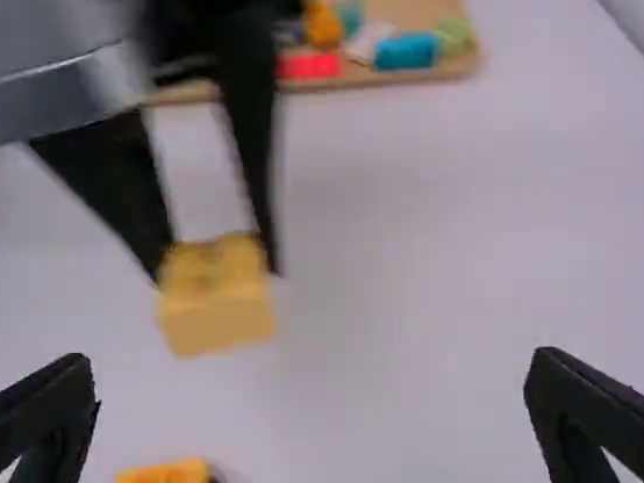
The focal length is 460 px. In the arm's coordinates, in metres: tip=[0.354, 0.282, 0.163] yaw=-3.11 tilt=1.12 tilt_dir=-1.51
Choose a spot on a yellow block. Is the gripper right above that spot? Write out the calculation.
Yellow block: pixel (213, 305)
Where the gripper would land: below the picture
Error right in the picture: about -0.030 m
Error up in the picture: about 0.029 m
Picture right, in the arm's axes = (cos(yaw), sin(yaw)) = (cos(-3.11), sin(-3.11)) = (-1.000, -0.032)
Picture up, in the arm's axes = (-sin(yaw), cos(yaw)) = (0.032, -1.000)
Move = error right * picture right + error up * picture up = -0.030 * (-1.000, -0.032) + 0.029 * (0.032, -1.000) = (0.031, -0.028) m
Target = tip + move = (0.354, 0.282) + (0.031, -0.028) = (0.385, 0.254) m
Distance to move = sqrt(0.031^2 + (-0.028)^2) = 0.042 m
Lined up (within 0.02 m)? 0.042 >= 0.02, so no
